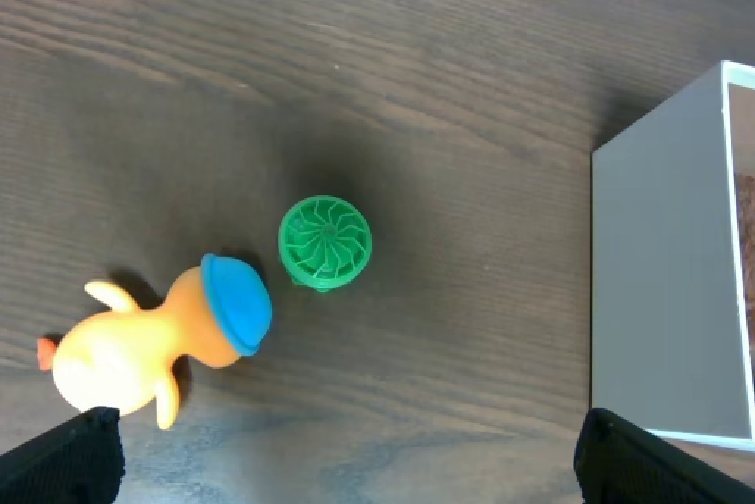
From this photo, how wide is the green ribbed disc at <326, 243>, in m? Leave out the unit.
0.053
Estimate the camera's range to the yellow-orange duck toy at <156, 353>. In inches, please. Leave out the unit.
8.8
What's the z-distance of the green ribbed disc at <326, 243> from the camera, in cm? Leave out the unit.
25.9
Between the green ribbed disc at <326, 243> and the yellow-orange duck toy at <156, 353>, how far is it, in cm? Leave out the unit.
10.2
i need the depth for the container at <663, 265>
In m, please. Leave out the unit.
0.250
